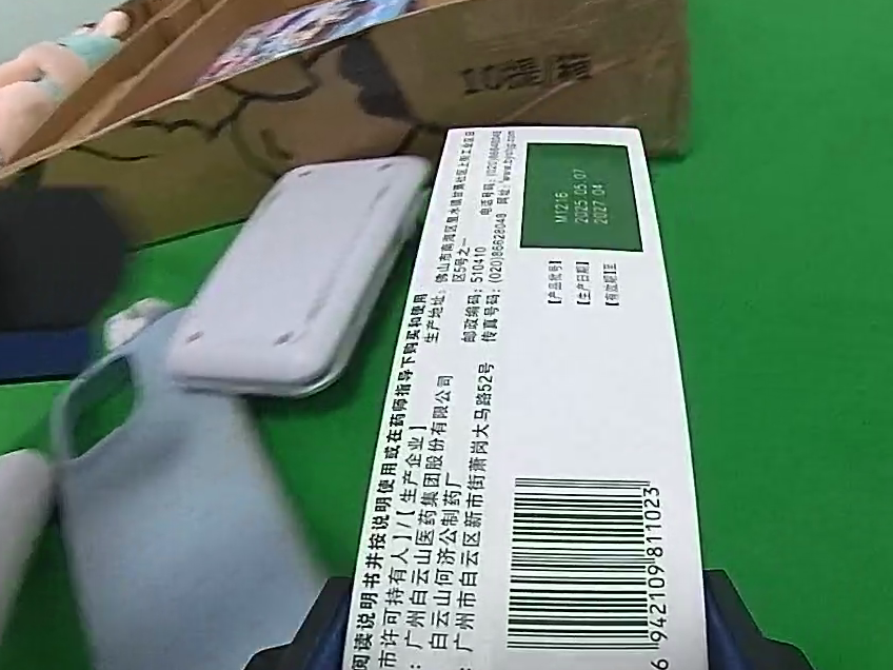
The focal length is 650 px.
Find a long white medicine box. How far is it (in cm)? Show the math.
Location: (536, 445)
Edges: (376, 446), (695, 492)
Size in the image = √((695 − 376)² + (492 − 446)²) = 322 px
Physical size ≈ 6.3 cm
Distance = focal length × physical size ÷ size in the image = 650 × 6.3 ÷ 322 = 12.7 cm
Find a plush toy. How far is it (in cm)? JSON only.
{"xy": [31, 86], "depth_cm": 27.3}
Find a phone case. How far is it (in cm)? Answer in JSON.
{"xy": [167, 518], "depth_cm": 17.0}
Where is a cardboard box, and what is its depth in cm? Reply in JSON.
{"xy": [526, 44], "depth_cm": 21.3}
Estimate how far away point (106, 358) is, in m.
0.216
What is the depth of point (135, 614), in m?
0.154
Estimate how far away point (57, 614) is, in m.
0.168
